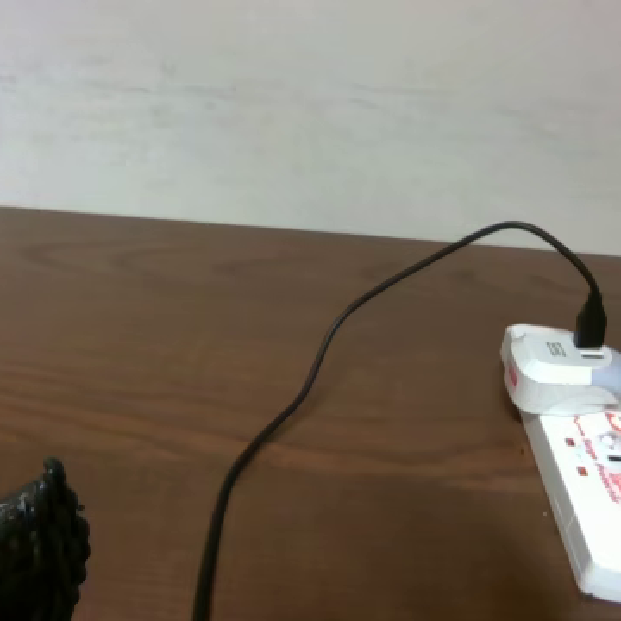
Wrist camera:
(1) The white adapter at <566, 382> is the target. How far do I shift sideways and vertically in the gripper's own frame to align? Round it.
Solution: Aligning the claw with the white adapter at <566, 382> in the gripper's own frame takes 13 cm right and 10 cm down.
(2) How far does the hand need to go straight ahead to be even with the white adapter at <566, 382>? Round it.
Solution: About 21 cm, forward only.
